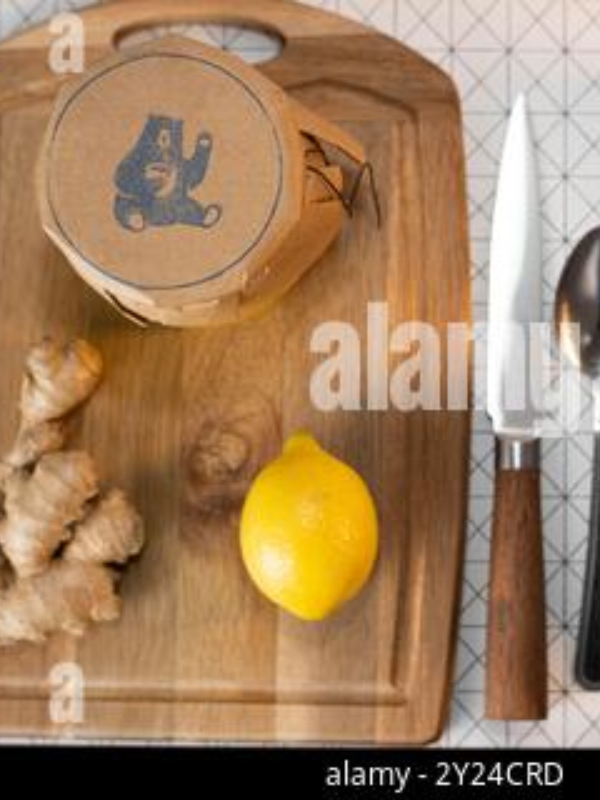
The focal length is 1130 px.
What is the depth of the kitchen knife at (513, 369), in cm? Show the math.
Opposite edges: (517, 98), (513, 719)
True span across the view ~ 31.6 cm
Apparent span = sqrt((517 - 513)**2 + (719 - 98)**2) = 621 px
Depth = focal length * true span / apparent span = 1130 * 31.6 / 621 = 57.5 cm
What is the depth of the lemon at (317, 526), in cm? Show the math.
Opposite edges: (306, 433), (306, 620)
True span across the view ~ 8.8 cm
Apparent span = 620 - 433 = 187 px
Depth = focal length * true span / apparent span = 1130 * 8.8 / 187 = 53.2 cm
